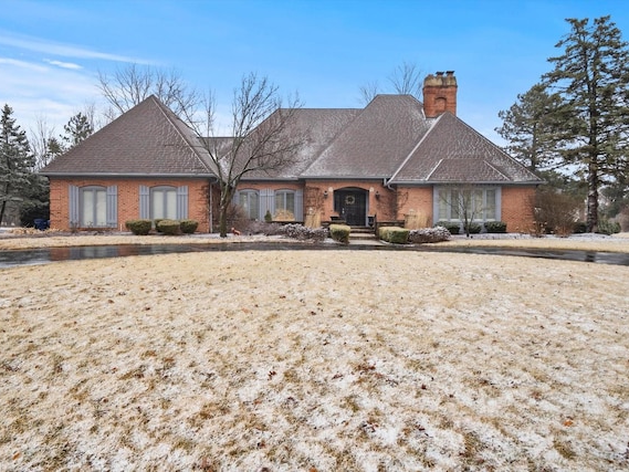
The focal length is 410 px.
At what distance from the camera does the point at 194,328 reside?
4.87 m

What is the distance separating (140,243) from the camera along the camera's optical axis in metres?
15.3

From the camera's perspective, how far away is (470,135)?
24.5 m

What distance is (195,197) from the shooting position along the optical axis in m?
21.9

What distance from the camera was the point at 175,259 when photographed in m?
10.5

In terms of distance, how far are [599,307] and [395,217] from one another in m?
17.0

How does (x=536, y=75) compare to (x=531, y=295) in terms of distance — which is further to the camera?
(x=536, y=75)

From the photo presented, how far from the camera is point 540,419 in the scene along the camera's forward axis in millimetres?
3114

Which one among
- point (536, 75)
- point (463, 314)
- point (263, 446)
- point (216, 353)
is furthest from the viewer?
point (536, 75)

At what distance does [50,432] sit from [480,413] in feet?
10.5

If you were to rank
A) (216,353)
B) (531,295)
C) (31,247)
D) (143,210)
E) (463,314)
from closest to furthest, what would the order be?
(216,353) < (463,314) < (531,295) < (31,247) < (143,210)

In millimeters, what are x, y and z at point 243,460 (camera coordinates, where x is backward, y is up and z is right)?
(-2661, -1461, -462)

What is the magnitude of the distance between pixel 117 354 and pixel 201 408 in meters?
1.48

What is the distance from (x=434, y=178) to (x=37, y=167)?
4356 centimetres

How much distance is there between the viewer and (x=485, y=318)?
17.5ft

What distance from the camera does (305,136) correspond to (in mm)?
26056

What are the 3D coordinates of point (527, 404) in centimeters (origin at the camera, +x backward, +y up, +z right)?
(-332, -135, 171)

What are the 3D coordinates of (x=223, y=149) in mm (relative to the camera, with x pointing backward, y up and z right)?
(-26041, 5503, -5795)

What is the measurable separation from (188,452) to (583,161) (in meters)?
27.5

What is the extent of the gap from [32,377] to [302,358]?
8.23 feet

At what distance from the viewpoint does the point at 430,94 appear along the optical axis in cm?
2602

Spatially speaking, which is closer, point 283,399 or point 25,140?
point 283,399

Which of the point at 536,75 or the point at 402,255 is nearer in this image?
the point at 402,255
